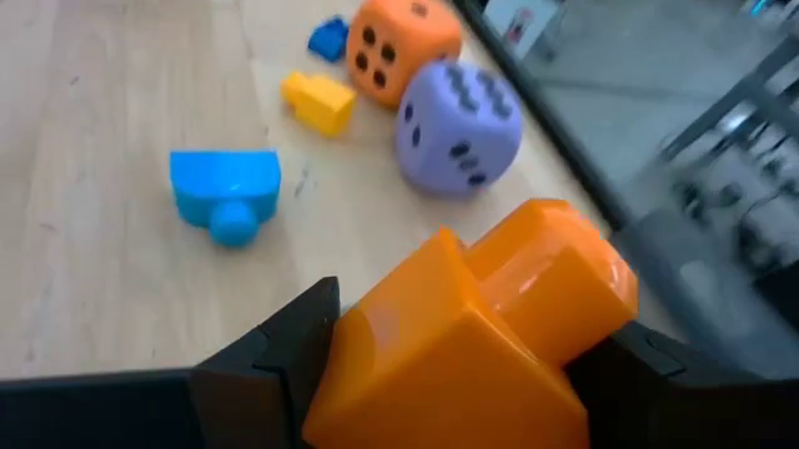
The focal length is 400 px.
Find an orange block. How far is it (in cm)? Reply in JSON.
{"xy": [481, 337], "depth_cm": 6.3}
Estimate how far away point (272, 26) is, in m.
0.398
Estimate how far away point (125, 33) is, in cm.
32.6
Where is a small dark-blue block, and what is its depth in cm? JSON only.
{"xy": [327, 36], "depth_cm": 38.8}
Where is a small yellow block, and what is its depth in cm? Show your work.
Position in the image: (317, 101)
Endpoints: (281, 85), (351, 118)
Span in the image = √((351 − 281)² + (118 − 85)²) = 77 px
Physical span ≈ 6.0 cm
Distance from the camera = focal length × physical span ÷ span in the image = 400 × 6.0 ÷ 77 = 31.2 cm
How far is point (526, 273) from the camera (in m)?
0.068
